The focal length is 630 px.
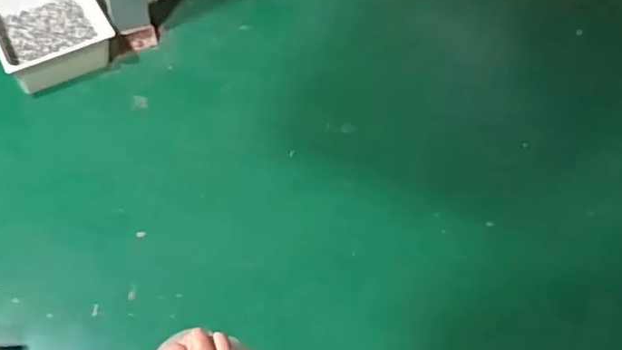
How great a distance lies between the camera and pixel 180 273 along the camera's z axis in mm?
1328

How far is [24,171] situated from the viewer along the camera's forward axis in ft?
4.630

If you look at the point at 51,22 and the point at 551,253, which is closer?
the point at 551,253

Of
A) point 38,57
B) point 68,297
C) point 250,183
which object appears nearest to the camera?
point 68,297

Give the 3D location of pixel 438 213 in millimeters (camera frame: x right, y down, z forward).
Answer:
(268, 88, 1446)

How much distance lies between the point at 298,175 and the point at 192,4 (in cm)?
73.2

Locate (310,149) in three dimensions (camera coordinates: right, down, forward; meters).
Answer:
(-0.010, -0.059, 1.515)

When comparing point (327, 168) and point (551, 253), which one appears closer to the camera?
point (551, 253)

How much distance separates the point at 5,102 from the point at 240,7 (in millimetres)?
755

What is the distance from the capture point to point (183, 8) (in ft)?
6.112

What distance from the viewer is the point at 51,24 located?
169.7cm

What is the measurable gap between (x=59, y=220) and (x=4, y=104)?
395mm

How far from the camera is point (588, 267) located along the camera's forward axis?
1.309 meters

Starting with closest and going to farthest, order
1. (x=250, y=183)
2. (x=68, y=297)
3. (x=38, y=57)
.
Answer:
1. (x=68, y=297)
2. (x=250, y=183)
3. (x=38, y=57)

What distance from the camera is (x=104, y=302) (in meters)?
1.251

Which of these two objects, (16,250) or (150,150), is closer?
(16,250)

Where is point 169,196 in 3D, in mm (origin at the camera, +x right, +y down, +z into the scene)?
(-322, 48, 1369)

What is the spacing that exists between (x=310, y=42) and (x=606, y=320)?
1018mm

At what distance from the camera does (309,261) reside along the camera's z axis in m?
1.418

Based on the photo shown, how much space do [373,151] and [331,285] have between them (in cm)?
34.2

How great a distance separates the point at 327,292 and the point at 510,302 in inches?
14.47

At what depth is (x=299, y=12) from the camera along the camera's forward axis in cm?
189.9

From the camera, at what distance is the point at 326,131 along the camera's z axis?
156.0 centimetres
